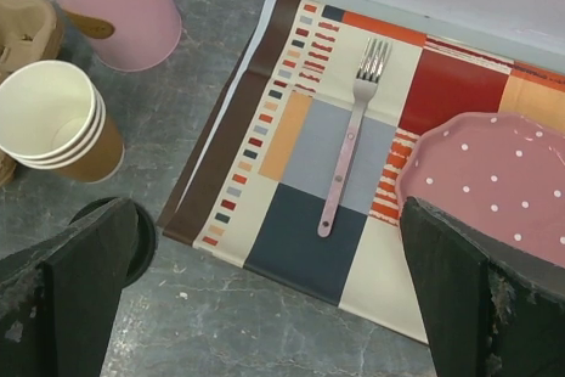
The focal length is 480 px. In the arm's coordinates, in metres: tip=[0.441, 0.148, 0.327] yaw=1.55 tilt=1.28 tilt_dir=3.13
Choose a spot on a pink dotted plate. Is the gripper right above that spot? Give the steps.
Pink dotted plate: pixel (498, 170)
Going straight down, the gripper lands at: (285, 305)
Gap right in the image ~ 0.210 m
Gap up in the image ~ 0.118 m
Image right, in the arm's axes = (cos(yaw), sin(yaw)) = (cos(1.55), sin(1.55)) = (0.021, 1.000)
Image up, in the arm's axes = (-sin(yaw), cos(yaw)) = (-1.000, 0.021)
Move = gap right * image right + gap up * image up = 0.210 * (0.021, 1.000) + 0.118 * (-1.000, 0.021) = (-0.114, 0.212) m
Target = tip + move = (0.441, 0.148) + (-0.114, 0.212) = (0.327, 0.360) m
Length of the move = sqrt((-0.114)**2 + 0.212**2) = 0.241 m
Lined up (within 0.02 m)? 0.241 >= 0.02, so no
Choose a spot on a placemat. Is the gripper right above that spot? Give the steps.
Placemat: pixel (249, 192)
Going straight down, the gripper lands at: (285, 305)
Gap right in the image ~ -0.032 m
Gap up in the image ~ 0.106 m
Image right, in the arm's axes = (cos(yaw), sin(yaw)) = (cos(1.55), sin(1.55)) = (0.021, 1.000)
Image up, in the arm's axes = (-sin(yaw), cos(yaw)) = (-1.000, 0.021)
Move = gap right * image right + gap up * image up = -0.032 * (0.021, 1.000) + 0.106 * (-1.000, 0.021) = (-0.107, -0.030) m
Target = tip + move = (0.441, 0.148) + (-0.107, -0.030) = (0.334, 0.118) m
Length of the move = sqrt((-0.107)**2 + (-0.030)**2) = 0.111 m
Lined up (within 0.02 m)? 0.111 >= 0.02, so no
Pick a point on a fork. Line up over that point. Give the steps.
Fork: pixel (377, 52)
Going straight down, the gripper lands at: (285, 305)
Gap right in the image ~ 0.106 m
Gap up in the image ~ 0.256 m
Image right, in the arm's axes = (cos(yaw), sin(yaw)) = (cos(1.55), sin(1.55)) = (0.021, 1.000)
Image up, in the arm's axes = (-sin(yaw), cos(yaw)) = (-1.000, 0.021)
Move = gap right * image right + gap up * image up = 0.106 * (0.021, 1.000) + 0.256 * (-1.000, 0.021) = (-0.254, 0.111) m
Target = tip + move = (0.441, 0.148) + (-0.254, 0.111) = (0.187, 0.259) m
Length of the move = sqrt((-0.254)**2 + 0.111**2) = 0.277 m
Lined up before moving (within 0.02 m)? 0.277 >= 0.02, so no
